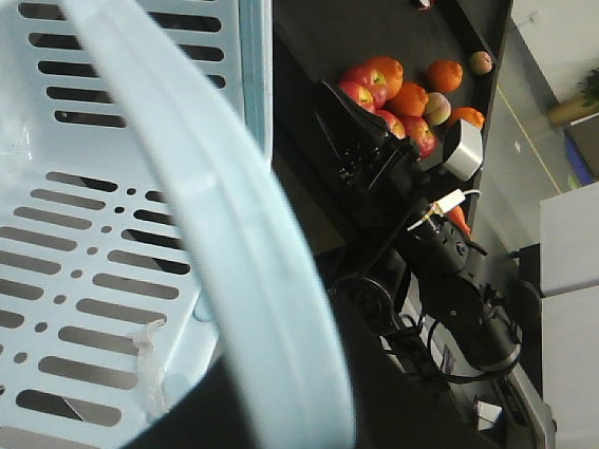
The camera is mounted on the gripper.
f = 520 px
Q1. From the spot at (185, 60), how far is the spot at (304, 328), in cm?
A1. About 5cm

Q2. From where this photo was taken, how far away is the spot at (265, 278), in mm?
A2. About 67mm

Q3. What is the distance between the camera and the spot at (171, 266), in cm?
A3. About 32cm

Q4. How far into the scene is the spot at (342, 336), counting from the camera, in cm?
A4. About 8cm

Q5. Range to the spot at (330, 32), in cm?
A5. About 106cm

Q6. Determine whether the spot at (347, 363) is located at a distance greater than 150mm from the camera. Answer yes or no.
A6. No

